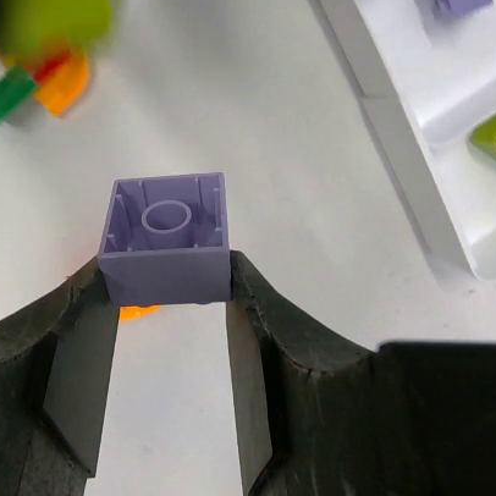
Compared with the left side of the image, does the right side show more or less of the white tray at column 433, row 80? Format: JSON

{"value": "more"}

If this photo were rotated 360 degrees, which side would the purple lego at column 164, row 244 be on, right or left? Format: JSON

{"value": "left"}

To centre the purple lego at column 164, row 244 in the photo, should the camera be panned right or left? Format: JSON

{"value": "left"}

